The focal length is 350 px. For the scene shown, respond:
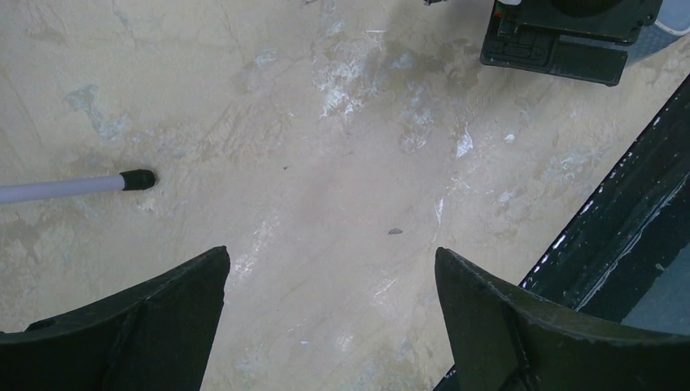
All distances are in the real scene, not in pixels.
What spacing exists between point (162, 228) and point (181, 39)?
18.0cm

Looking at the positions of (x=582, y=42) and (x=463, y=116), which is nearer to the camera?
(x=582, y=42)

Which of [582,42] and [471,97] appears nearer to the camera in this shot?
[582,42]

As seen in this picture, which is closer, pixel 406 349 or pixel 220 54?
pixel 220 54

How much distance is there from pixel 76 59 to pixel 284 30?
0.635 ft

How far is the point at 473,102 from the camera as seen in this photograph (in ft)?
1.138

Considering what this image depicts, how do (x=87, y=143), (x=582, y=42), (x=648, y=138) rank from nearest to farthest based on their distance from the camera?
(x=582, y=42), (x=87, y=143), (x=648, y=138)

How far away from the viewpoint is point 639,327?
371 millimetres

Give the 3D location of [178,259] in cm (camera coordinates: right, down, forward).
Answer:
(-16.9, 6.0, 34.2)

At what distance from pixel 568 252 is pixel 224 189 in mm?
358

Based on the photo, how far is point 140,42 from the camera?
1.058 feet

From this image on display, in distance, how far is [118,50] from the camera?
322mm

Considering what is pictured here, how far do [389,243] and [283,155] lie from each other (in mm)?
137

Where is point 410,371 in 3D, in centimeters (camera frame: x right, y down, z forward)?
(6.3, 18.2, 36.8)

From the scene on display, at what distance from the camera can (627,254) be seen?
14.28 inches

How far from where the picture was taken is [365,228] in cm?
35.1

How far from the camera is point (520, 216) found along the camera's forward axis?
0.360m

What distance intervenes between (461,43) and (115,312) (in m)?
0.355

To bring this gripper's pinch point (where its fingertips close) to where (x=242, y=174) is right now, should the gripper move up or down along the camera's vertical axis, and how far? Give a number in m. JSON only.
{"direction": "up", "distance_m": 0.047}

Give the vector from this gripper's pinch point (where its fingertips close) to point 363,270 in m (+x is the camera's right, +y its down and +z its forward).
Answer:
(0.021, 0.049, 0.207)

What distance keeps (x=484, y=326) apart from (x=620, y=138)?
1.222 ft

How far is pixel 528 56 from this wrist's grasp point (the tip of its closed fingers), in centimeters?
21.7

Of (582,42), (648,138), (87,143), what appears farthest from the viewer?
(648,138)

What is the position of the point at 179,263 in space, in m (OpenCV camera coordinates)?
(-0.169, 0.064, 0.343)

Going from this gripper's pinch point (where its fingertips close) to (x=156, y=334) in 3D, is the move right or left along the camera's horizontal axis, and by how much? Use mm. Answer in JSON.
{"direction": "left", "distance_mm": 43}

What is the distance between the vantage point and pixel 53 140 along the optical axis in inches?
12.80

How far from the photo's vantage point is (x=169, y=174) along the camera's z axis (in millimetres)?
335
